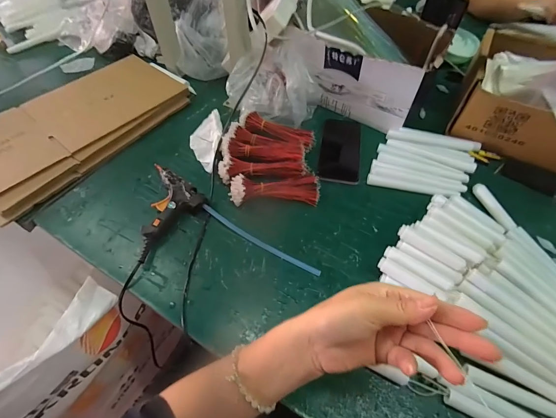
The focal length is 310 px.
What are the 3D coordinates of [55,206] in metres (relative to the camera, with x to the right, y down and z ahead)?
(-0.363, -0.004, 0.501)

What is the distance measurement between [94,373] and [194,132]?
1.639ft

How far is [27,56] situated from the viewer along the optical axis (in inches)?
31.30

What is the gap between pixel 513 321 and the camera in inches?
14.83

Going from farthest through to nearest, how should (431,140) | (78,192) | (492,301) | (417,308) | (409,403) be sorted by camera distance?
(431,140), (78,192), (492,301), (409,403), (417,308)

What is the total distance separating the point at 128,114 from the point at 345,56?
1.430 ft

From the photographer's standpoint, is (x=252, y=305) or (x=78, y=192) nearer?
(x=252, y=305)

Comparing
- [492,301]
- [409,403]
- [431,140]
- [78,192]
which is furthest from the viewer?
[431,140]

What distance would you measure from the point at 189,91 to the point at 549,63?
26.31 inches

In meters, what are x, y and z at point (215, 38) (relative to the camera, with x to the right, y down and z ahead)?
(-0.149, -0.404, 0.727)

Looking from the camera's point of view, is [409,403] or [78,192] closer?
[409,403]

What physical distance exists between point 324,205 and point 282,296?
0.539 feet

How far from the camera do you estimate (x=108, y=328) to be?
1.831 feet

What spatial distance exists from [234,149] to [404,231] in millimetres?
308

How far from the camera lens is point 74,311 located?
16.85 inches

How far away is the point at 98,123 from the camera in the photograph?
1.954 ft

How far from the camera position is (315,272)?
0.432 meters

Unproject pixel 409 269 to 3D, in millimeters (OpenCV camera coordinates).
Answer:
(174, 81, 408)

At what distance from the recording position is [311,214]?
1.613 feet

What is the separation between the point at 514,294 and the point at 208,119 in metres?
0.568

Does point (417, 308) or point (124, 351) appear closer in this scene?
point (417, 308)

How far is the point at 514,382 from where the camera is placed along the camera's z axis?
36.1 cm

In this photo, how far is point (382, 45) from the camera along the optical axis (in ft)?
2.009
